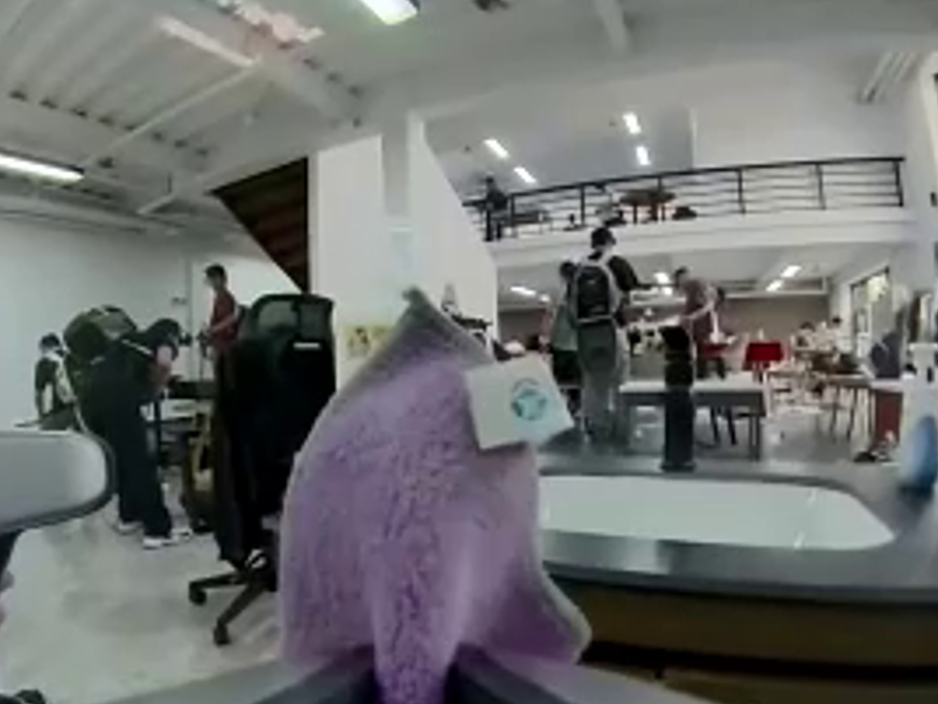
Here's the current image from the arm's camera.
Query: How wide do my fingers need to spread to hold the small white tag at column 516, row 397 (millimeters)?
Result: 19
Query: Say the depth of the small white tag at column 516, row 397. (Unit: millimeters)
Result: 113
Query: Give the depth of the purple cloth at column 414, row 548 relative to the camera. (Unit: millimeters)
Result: 102
